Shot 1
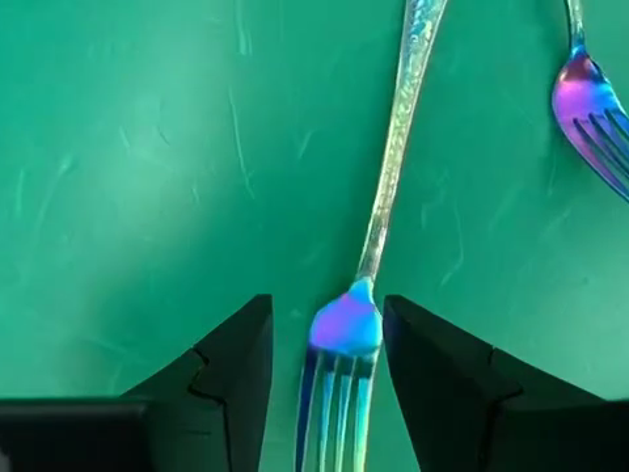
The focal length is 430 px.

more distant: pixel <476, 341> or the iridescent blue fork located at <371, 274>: the iridescent blue fork located at <371, 274>
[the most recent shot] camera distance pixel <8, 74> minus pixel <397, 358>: 3.0 centimetres
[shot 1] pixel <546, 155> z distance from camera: 15.5 centimetres
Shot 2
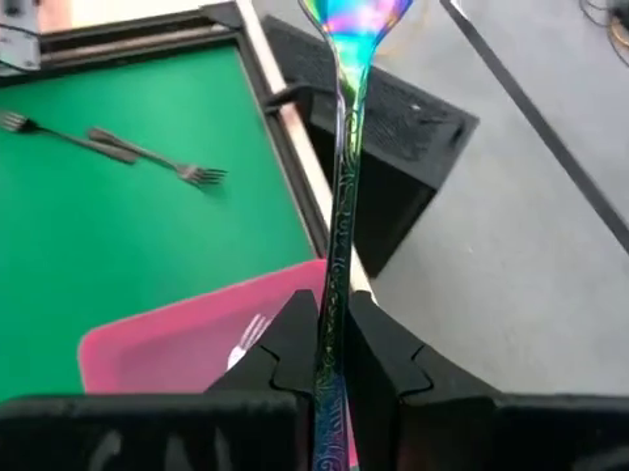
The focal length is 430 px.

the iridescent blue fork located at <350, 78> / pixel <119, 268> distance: 44.6 centimetres
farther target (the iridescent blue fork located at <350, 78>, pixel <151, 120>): pixel <151, 120>
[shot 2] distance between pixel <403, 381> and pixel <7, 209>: 56.5 centimetres
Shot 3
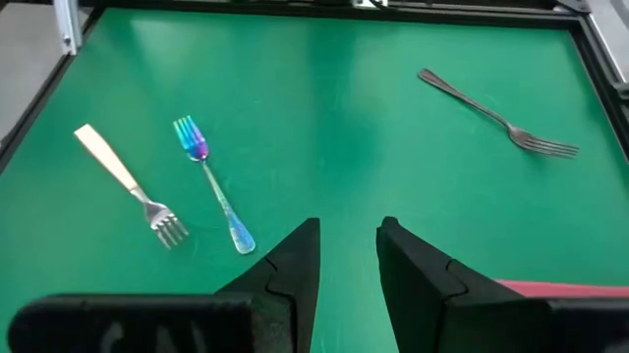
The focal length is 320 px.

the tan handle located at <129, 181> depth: 34.9 centimetres
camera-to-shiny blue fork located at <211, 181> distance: 35.5 centimetres
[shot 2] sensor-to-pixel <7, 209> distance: 48.0 centimetres
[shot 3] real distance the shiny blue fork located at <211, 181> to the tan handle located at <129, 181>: 9.0 centimetres
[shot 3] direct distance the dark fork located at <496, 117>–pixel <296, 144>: 25.3 centimetres
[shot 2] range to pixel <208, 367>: 43.2 centimetres
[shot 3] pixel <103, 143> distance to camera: 37.2 centimetres
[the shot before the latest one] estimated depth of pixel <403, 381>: 6.5 centimetres
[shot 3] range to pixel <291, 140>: 38.5 centimetres
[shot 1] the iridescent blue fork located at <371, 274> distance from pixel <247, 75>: 7.8 centimetres
